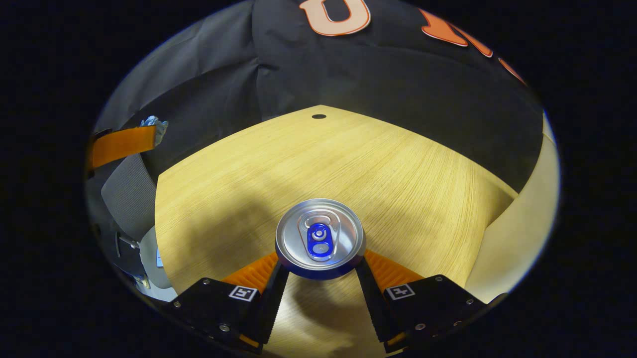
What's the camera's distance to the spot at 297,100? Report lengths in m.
around 0.663 m
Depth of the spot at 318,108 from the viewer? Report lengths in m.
around 0.583 m
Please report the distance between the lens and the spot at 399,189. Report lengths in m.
around 0.246 m
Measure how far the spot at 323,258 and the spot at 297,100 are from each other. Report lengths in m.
around 0.773 m
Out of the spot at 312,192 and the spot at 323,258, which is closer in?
the spot at 323,258
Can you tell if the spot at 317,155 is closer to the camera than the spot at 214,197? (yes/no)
no
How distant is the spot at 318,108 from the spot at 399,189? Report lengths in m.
around 0.509 m
